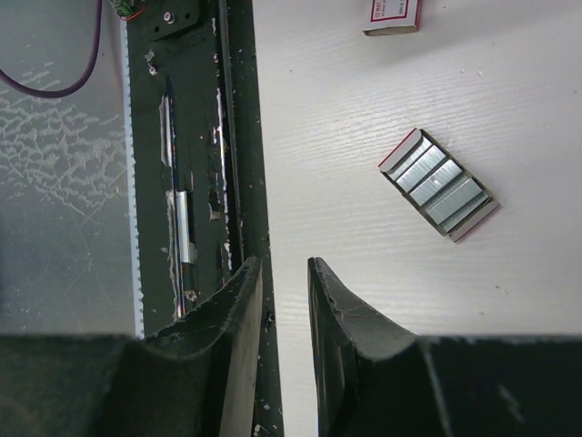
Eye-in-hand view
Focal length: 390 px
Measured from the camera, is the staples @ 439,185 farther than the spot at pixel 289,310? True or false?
False.
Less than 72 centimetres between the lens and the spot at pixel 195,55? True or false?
True.
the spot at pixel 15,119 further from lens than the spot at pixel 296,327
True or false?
True.
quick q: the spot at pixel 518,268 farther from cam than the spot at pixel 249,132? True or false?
False.
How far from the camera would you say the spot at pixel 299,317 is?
Depth: 32.7 centimetres.
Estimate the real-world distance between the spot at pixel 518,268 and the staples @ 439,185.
Best guess: 7.3 centimetres.
